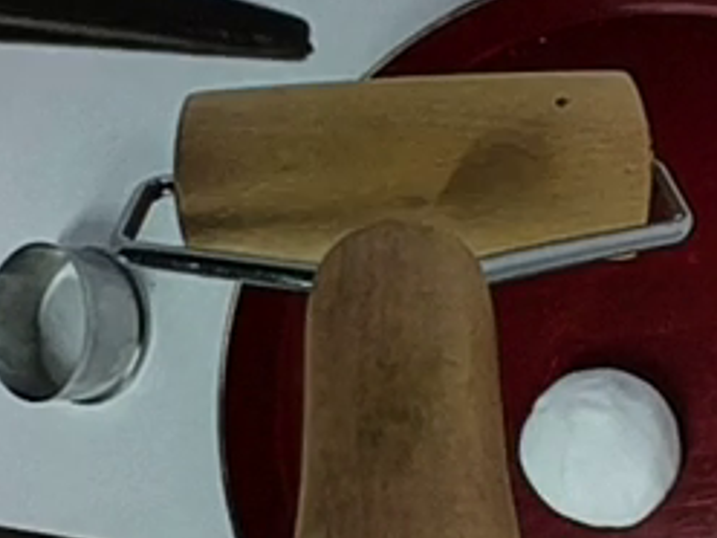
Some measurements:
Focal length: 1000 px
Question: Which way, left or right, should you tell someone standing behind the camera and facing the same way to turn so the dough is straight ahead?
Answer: right

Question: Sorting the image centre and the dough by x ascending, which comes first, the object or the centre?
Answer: the centre

